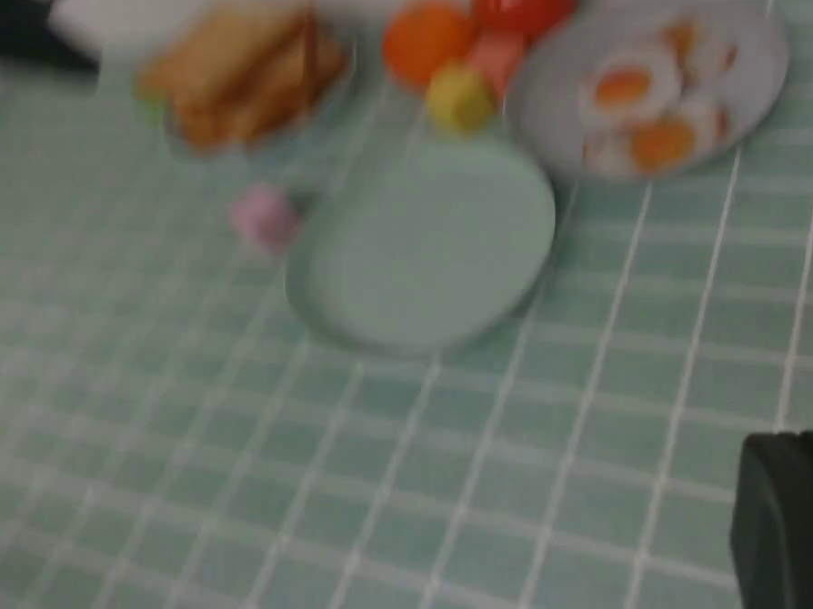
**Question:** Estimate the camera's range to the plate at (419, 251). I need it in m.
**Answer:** The depth of the plate at (419, 251) is 0.531m.

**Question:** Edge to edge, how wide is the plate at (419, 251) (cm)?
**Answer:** The real-world width of the plate at (419, 251) is close to 17.9cm.

